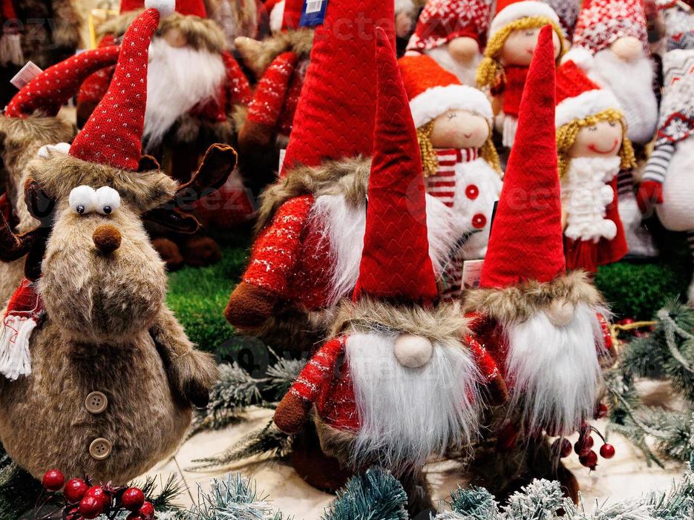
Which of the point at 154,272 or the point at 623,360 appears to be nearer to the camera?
the point at 154,272

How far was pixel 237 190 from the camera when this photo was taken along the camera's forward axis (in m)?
2.11

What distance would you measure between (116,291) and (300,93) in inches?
32.2

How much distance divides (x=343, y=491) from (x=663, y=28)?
1.54 meters

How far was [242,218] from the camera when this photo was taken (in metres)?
2.15

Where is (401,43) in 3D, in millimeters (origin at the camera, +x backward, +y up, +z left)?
(-2225, 549, -137)

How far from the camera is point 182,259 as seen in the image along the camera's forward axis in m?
2.08

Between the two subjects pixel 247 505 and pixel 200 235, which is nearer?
pixel 247 505

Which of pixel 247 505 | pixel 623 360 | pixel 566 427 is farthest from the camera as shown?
pixel 623 360

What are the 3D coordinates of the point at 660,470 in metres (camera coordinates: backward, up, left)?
(-1.72, -0.39, -0.59)

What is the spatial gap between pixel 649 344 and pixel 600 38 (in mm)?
732

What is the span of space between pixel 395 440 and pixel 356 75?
23.7 inches

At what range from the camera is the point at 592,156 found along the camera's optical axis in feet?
6.15

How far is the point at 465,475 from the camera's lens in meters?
1.58

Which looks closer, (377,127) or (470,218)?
(377,127)

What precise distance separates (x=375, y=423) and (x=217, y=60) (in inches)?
38.8

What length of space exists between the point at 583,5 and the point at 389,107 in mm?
1155

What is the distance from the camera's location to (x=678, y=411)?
1.91 m

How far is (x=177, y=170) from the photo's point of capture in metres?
2.02

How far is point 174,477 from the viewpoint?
4.78ft

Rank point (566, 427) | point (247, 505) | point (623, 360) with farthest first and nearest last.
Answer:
point (623, 360) > point (566, 427) > point (247, 505)

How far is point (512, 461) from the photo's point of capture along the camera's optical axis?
1458 mm

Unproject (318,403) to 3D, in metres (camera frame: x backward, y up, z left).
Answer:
(-1.30, -0.21, 0.04)
